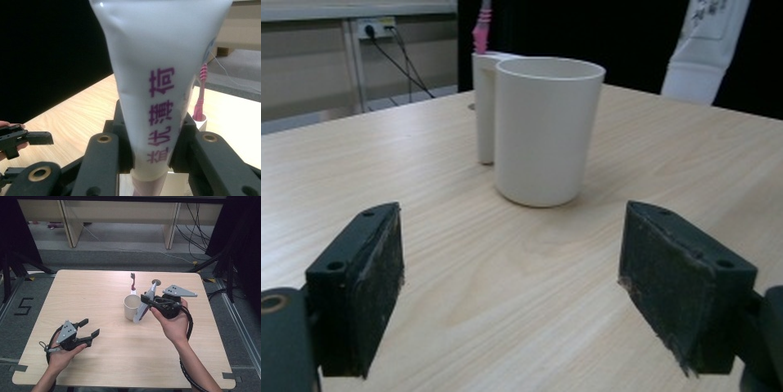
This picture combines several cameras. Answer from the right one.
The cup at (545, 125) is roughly 3 inches across.
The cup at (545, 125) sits 10 inches from the camera.
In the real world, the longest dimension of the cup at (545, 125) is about 5 inches.
